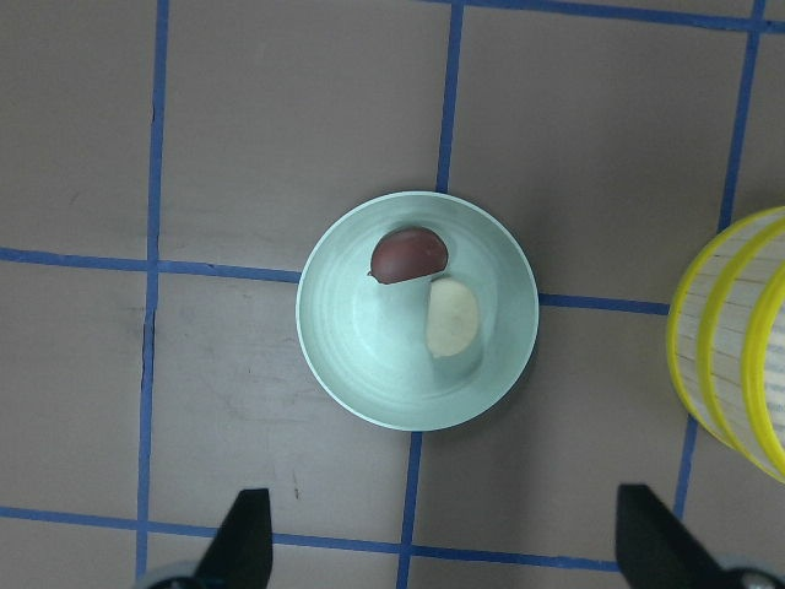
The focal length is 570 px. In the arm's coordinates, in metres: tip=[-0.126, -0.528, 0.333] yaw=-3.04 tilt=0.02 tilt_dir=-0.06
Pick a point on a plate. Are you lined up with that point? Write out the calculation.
Plate: at (361, 325)
Spot straight below the gripper: (417, 323)
Error right in the picture ≈ -0.048 m
Error up in the picture ≈ -0.002 m
Picture right, in the arm's axes = (cos(yaw), sin(yaw)) = (cos(-3.04), sin(-3.04)) = (-0.995, -0.101)
Picture up, in the arm's axes = (-sin(yaw), cos(yaw)) = (0.101, -0.995)
Move = error right * picture right + error up * picture up = -0.048 * (-0.995, -0.101) + (-0.002) * (0.101, -0.995) = (0.048, 0.007) m
Goal = tip + move = (-0.126, -0.528) + (0.048, 0.007) = (-0.078, -0.521) m
Distance to move = sqrt(0.048^2 + 0.007^2) = 0.049 m
Lined up (within 0.02 m)? 0.049 >= 0.02, so no
